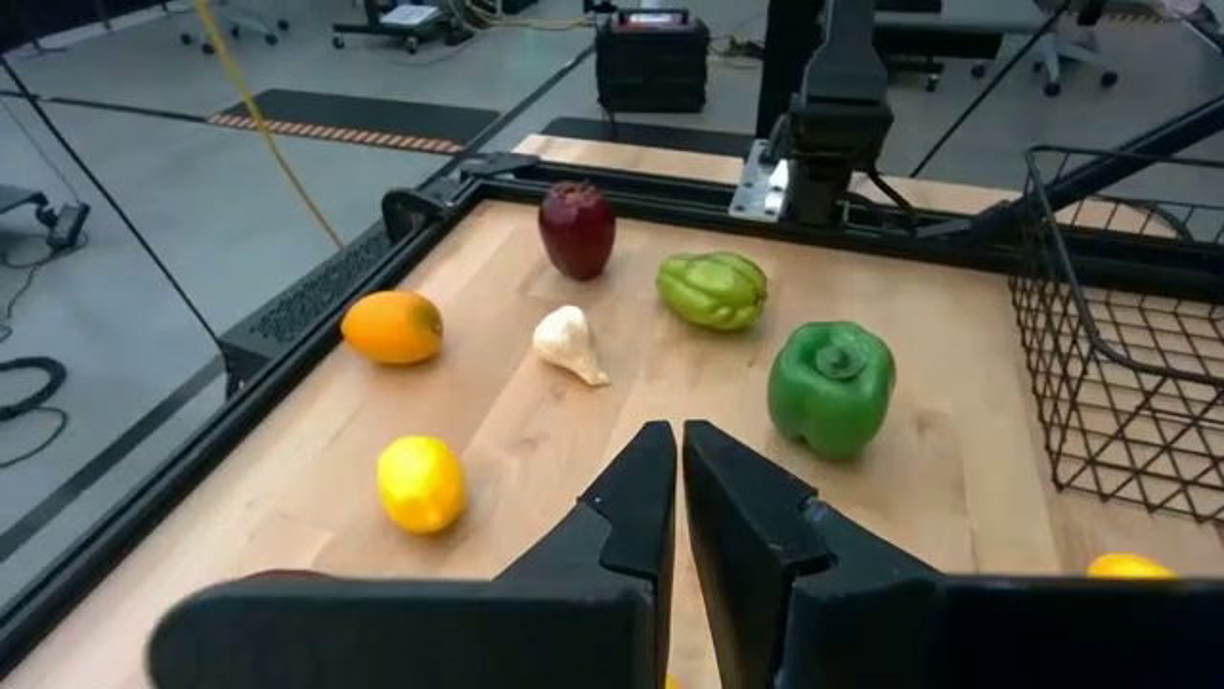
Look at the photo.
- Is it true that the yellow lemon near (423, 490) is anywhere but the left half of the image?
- No.
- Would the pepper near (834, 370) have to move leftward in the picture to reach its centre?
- Yes.
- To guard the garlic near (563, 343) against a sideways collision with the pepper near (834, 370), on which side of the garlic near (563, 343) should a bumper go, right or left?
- Right.
